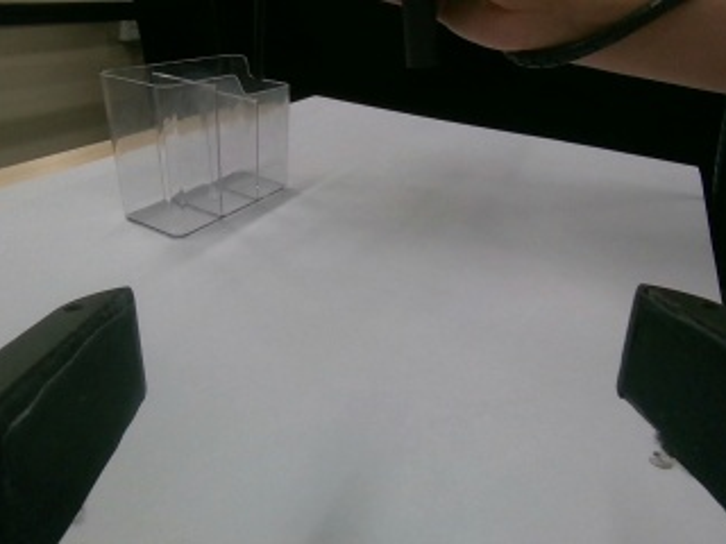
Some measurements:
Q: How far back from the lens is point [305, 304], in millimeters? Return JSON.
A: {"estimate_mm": 279}
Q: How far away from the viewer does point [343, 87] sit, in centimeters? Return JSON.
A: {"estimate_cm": 108.3}
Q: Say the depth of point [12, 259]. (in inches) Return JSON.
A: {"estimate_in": 11.2}
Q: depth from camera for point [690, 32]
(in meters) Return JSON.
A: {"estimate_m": 0.301}
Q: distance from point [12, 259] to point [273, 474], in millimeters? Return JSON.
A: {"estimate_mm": 222}
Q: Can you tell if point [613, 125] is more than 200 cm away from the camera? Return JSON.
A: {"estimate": false}
